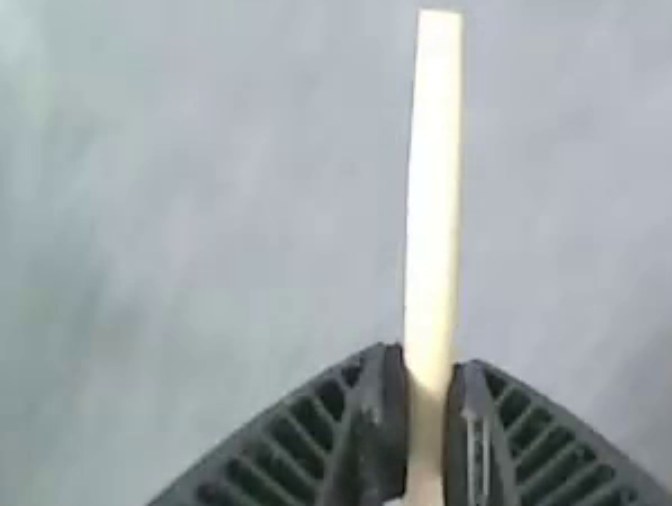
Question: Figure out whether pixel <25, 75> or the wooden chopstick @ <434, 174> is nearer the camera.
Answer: wooden chopstick @ <434, 174>

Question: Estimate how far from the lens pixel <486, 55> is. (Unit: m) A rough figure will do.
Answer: 0.37

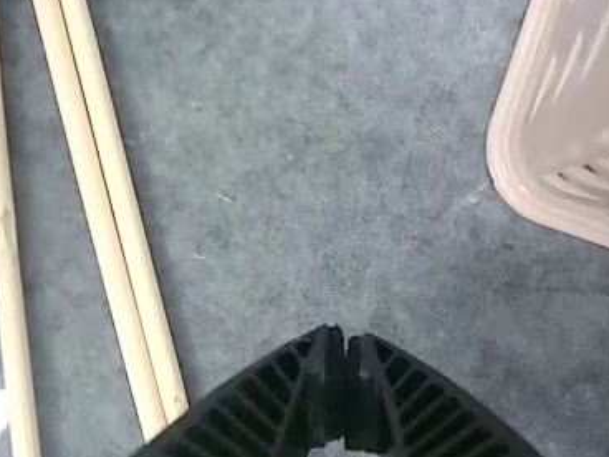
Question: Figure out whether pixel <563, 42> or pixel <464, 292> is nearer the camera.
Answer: pixel <563, 42>

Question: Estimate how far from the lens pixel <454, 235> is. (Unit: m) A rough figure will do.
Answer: 0.18

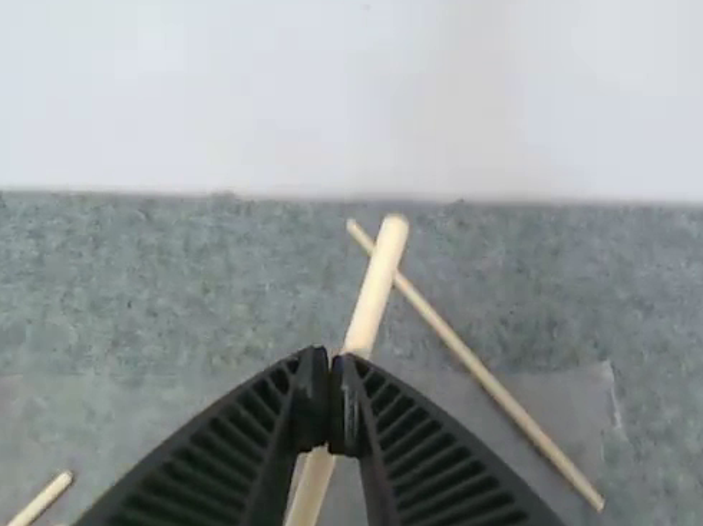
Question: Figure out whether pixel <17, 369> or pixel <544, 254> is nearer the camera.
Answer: pixel <17, 369>

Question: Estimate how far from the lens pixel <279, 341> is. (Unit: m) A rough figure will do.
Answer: 0.34

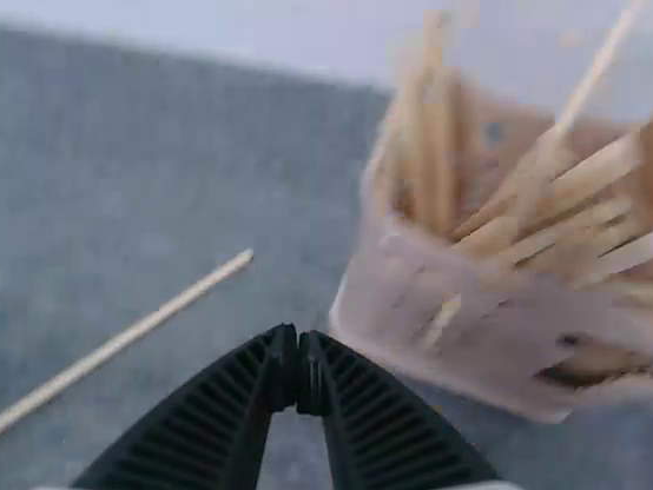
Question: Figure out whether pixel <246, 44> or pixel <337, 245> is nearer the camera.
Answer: pixel <337, 245>

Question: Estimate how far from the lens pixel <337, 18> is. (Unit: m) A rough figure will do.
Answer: 0.38

